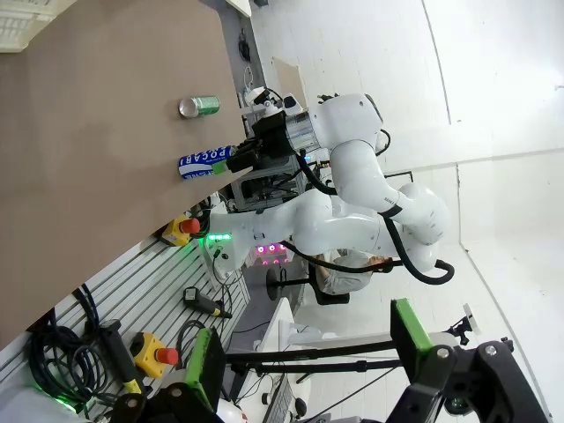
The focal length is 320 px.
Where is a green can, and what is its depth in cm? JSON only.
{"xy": [195, 106], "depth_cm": 68.4}
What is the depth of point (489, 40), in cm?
316.2
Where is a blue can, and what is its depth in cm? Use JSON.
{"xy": [195, 165], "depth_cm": 66.3}
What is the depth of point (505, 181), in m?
3.77
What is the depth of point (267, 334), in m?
1.14
